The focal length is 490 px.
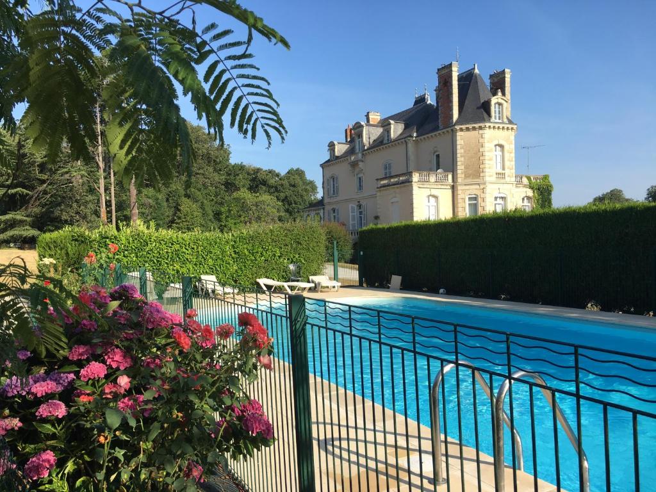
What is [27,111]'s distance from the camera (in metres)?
2.16

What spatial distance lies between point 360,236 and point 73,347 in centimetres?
2420

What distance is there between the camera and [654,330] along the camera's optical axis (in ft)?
39.3

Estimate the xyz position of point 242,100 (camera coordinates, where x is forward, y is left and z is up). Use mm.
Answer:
(2623, 460, 784)

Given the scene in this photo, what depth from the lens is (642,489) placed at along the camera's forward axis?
5.43 meters

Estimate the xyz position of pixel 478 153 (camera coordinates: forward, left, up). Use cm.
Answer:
(3431, -1057, 651)

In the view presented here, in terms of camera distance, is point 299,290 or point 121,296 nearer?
point 121,296

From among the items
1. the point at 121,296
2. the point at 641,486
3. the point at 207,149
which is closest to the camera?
the point at 121,296

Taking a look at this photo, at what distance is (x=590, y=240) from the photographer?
15688mm

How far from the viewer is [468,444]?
22.8 ft

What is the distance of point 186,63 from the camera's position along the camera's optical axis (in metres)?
2.17

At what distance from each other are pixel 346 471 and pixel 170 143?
3.23m

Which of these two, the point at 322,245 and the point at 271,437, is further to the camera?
the point at 322,245

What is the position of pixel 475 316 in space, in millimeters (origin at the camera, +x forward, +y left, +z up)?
(16078, -4869, -2313)

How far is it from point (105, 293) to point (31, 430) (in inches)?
40.9

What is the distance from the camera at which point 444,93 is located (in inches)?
1387

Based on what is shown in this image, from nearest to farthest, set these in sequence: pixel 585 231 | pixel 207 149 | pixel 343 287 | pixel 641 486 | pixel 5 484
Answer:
pixel 5 484 → pixel 641 486 → pixel 585 231 → pixel 343 287 → pixel 207 149

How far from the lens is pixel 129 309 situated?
3557mm

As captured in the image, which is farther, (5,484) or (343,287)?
(343,287)

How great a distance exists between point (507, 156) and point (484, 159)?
7.06 ft

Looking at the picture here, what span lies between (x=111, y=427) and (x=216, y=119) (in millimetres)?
1650

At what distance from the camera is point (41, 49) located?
2.21 meters

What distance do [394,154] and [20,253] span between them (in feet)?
95.5
